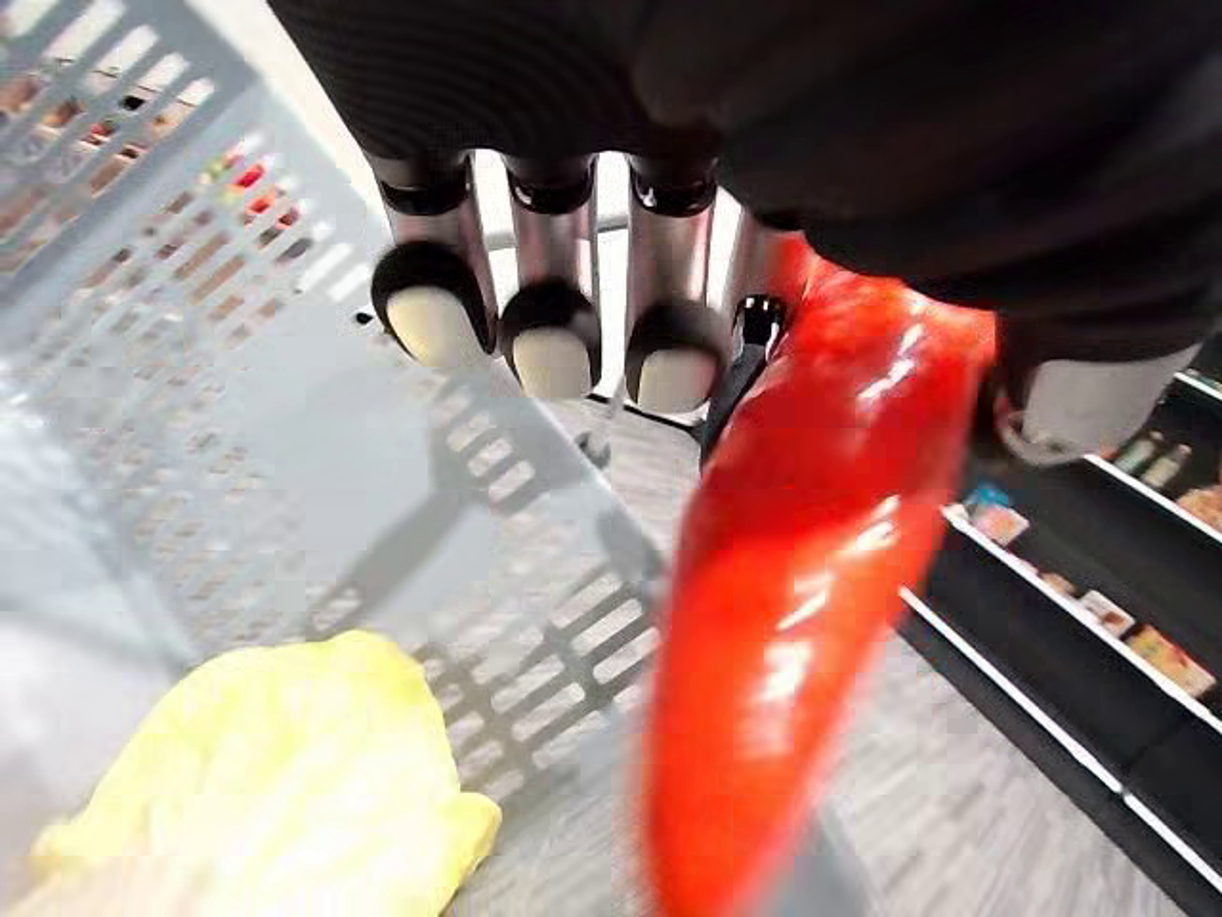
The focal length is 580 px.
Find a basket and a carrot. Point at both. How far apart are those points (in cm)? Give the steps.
Basket: pixel (174, 287), depth ≈ 24.4 cm
Carrot: pixel (802, 575), depth ≈ 7.7 cm
Gap in the image plane ≈ 23.4 cm
Depth gap = 24.4 - 7.7 = 16.7 cm
Distance = √(gap in the image plane² + depth gap²) = √(23.4² + 16.7²) = 28.7 cm
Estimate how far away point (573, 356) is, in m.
0.113
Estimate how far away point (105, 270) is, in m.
0.247
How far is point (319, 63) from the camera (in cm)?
6.8
